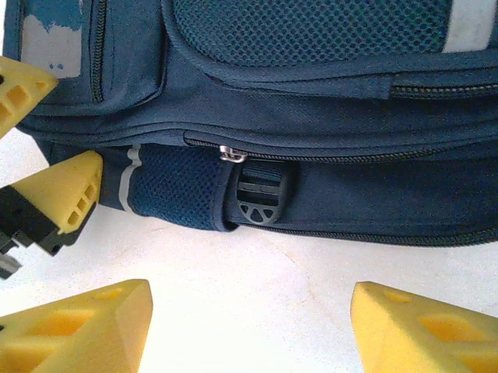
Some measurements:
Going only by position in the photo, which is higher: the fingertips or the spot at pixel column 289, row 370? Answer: the fingertips
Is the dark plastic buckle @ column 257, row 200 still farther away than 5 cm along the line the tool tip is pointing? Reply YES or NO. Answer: YES
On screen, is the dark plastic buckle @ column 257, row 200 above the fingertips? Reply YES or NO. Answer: YES
